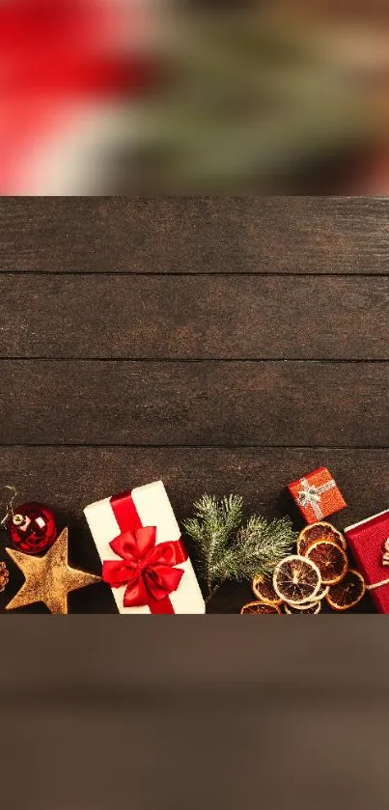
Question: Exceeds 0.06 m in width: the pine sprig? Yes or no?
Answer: Yes.

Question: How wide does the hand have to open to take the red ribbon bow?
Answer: About 0.12 m.

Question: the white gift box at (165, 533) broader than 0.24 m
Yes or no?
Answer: No.

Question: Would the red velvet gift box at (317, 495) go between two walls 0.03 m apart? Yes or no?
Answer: No.

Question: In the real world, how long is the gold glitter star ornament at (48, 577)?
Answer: About 0.12 m.

